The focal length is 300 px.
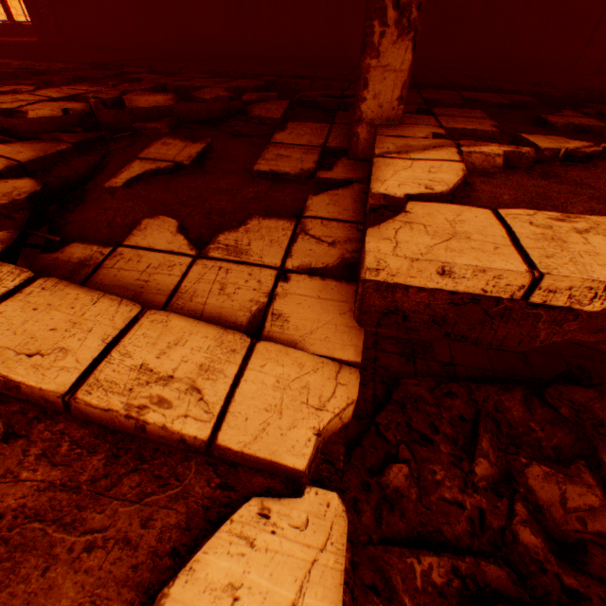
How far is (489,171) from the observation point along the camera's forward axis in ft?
6.29

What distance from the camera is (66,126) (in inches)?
115

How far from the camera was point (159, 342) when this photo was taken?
1.36m

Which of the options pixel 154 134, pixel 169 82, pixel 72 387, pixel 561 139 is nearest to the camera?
pixel 72 387

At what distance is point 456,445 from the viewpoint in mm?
3105

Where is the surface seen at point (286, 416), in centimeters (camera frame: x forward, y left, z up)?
(125, 7, -47)

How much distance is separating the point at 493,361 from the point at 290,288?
4054 mm

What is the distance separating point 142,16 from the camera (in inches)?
339

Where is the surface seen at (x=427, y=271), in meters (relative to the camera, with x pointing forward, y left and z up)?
(1.02, -0.42, 0.11)

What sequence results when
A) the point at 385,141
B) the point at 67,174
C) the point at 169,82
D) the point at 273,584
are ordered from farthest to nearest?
the point at 169,82, the point at 67,174, the point at 385,141, the point at 273,584

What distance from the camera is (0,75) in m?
4.04

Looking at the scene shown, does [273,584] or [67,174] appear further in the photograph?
[67,174]

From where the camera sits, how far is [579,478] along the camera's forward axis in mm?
2605

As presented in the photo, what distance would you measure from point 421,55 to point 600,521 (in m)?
9.98

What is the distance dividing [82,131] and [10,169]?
0.92m

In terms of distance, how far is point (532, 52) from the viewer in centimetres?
754

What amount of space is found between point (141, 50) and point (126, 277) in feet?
36.2

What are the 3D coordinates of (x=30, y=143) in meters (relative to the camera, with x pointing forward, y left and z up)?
(2.64, 2.38, 1.39)

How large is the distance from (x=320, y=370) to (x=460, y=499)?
2.32 meters

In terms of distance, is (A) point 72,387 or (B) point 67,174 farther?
(B) point 67,174

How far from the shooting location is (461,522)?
8.54 ft

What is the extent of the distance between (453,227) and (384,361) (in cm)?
346
